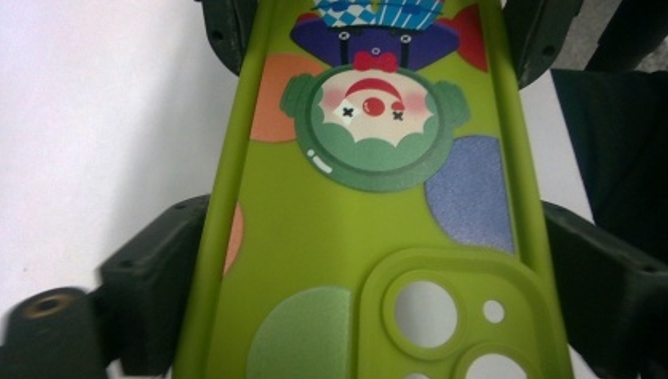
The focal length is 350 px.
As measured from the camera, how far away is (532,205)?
2.89 inches

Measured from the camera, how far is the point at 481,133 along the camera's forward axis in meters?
0.08

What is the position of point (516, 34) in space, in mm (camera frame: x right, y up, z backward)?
(47, 40, -89)

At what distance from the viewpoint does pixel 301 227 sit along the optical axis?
0.07m

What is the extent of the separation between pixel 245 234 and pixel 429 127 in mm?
49

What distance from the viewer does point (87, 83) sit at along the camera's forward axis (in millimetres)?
190

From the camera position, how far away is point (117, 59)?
7.72 inches

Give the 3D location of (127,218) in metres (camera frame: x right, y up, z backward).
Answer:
(-0.098, -0.014, -0.162)

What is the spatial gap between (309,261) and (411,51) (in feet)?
0.19

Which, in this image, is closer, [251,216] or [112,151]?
[251,216]

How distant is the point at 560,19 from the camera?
8.7cm

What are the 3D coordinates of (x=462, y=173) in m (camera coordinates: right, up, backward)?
(0.029, 0.004, -0.078)

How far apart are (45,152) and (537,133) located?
0.25 meters

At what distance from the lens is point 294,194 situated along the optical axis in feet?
0.25

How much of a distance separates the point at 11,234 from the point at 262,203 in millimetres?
159

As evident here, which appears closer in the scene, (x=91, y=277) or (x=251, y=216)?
(x=251, y=216)

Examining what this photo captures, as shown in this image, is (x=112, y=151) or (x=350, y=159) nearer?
(x=350, y=159)

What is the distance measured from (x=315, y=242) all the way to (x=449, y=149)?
37 mm

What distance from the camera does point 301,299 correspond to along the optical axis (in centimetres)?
6.9

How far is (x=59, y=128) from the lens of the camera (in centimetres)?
18.0

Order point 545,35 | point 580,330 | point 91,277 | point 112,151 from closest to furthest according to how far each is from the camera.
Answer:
1. point 580,330
2. point 545,35
3. point 91,277
4. point 112,151

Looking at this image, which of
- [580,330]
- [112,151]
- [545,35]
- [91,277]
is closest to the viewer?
[580,330]
